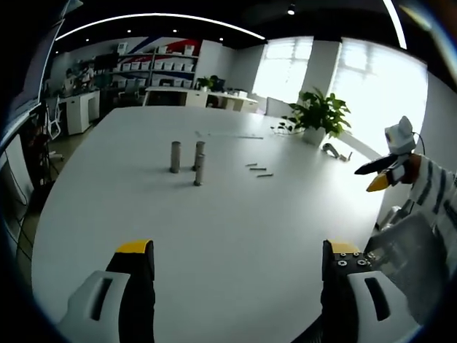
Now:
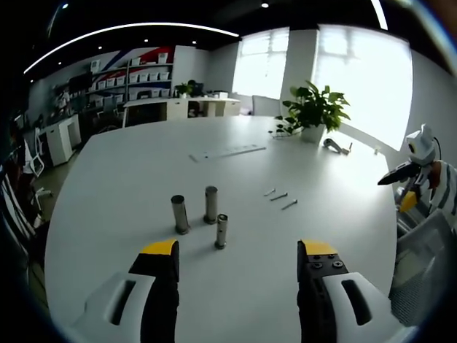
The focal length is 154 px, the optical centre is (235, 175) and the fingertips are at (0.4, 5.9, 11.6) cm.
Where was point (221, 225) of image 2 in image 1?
[200, 160]
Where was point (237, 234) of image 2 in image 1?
[214, 181]
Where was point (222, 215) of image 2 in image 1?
[202, 155]
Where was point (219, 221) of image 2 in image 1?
[199, 157]
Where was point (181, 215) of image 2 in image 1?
[176, 156]
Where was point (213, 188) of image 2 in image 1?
[202, 142]
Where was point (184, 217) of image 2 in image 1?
[177, 159]
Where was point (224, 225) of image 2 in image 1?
[202, 162]
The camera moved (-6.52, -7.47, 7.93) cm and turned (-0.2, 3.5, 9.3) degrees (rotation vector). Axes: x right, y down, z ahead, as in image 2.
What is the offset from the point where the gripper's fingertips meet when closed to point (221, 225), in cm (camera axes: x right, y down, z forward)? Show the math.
In image 1: (200, 160)
Lens distortion: small
Without the rotation = (200, 160) rotated by (0.2, -3.5, -9.3) degrees = (188, 166)
Parallax in y = 166 − 225 = -59 px
Pixels from centre = 166 − 175 = -9 px
Depth = (focal length × move down − pixels from centre × move ahead) / parallax = (154 × (-7.47) − (-9) × 7.93) / (-59) = (-1150.38 − (-71.37)) / (-59) = -1079.01 / (-59) = 18.3 cm
Right of the camera ≈ -1.7 cm
Down from the camera ≈ 6.2 cm
Offset = (right, down, depth) − fingertips = (-1.7, 6.2, 18.3) − (0.4, 5.9, 11.6) = (-2.1, 0.3, 6.7) cm
Between the fingers? no
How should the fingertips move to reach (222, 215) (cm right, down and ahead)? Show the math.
In image 1: (202, 155)
Lens distortion: small
Without the rotation = (202, 155) rotated by (0.2, -3.5, -9.3) degrees = (189, 161)
Parallax in y = 161 − 215 = -54 px
Pixels from centre = 161 − 175 = -14 px
Depth = (focal length × move down − pixels from centre × move ahead) / parallax = (154 × (-7.47) − (-14) × 7.93) / (-54) = (-1150.38 − (-111.02)) / (-54) = -1039.36 / (-54) = 19.2 cm
Right of the camera ≈ -1.6 cm
Down from the camera ≈ 5.2 cm
Offset = (right, down, depth) − fingertips = (-1.6, 5.2, 19.2) − (0.4, 5.9, 11.6) = (-2.0, -0.7, 7.6) cm
Between the fingers? no
